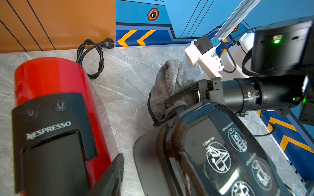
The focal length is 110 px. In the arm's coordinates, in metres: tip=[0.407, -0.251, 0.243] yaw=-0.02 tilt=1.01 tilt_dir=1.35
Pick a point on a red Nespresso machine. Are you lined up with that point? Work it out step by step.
Red Nespresso machine: pixel (51, 94)
Going straight down, the gripper lands at: (126, 160)
Gap right in the picture: about -0.104 m
Gap up in the picture: about 0.055 m
Picture right, in the arm's axes = (cos(yaw), sin(yaw)) = (cos(-0.02), sin(-0.02)) = (1.000, -0.020)
Picture up, in the arm's axes = (-sin(yaw), cos(yaw)) = (0.020, 1.000)
Move = gap right * picture right + gap up * picture up = -0.104 * (1.000, -0.020) + 0.055 * (0.020, 1.000) = (-0.103, 0.057) m
Goal = tip + move = (0.407, -0.251) + (-0.103, 0.057) = (0.304, -0.194) m
Length of the move = sqrt((-0.103)^2 + 0.057^2) = 0.118 m
Lined up (within 0.02 m)? 0.118 >= 0.02, so no
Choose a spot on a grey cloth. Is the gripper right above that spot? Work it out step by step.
Grey cloth: pixel (170, 85)
Going straight down, the gripper lands at: (126, 160)
Gap right in the picture: about 0.055 m
Gap up in the picture: about 0.124 m
Picture right, in the arm's axes = (cos(yaw), sin(yaw)) = (cos(-0.02), sin(-0.02)) = (1.000, -0.020)
Picture up, in the arm's axes = (-sin(yaw), cos(yaw)) = (0.020, 1.000)
Move = gap right * picture right + gap up * picture up = 0.055 * (1.000, -0.020) + 0.124 * (0.020, 1.000) = (0.057, 0.123) m
Goal = tip + move = (0.407, -0.251) + (0.057, 0.123) = (0.464, -0.128) m
Length of the move = sqrt(0.057^2 + 0.123^2) = 0.136 m
Lined up (within 0.02 m)? 0.136 >= 0.02, so no
